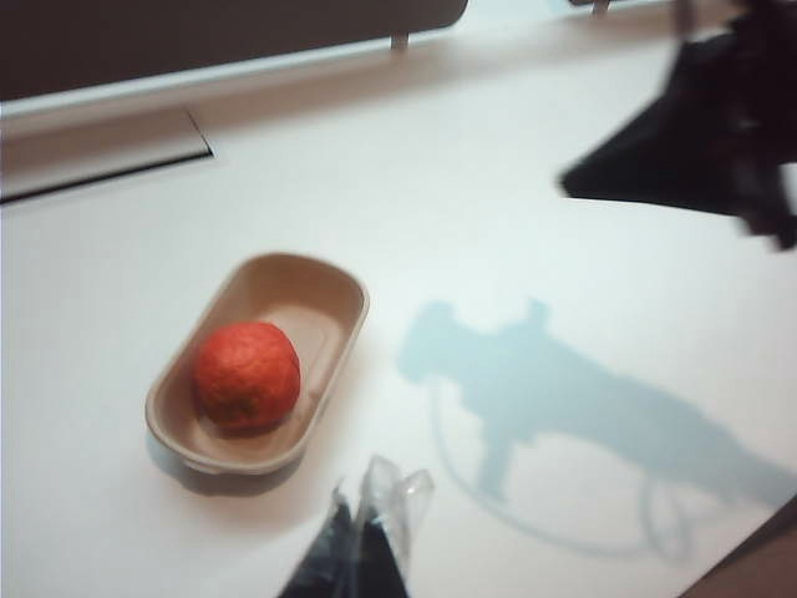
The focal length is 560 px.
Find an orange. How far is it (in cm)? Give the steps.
Position in the image: (247, 361)
Edges: (236, 323), (257, 428)
Apparent span = √((257 - 236)² + (428 - 323)²) = 107 px
Real span ≈ 7.4 cm
Depth = focal length · real span / apparent span = 560 · 7.4 / 107 = 38.7 cm
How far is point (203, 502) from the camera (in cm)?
38.4
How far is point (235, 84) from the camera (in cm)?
70.7
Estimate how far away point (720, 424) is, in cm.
47.9
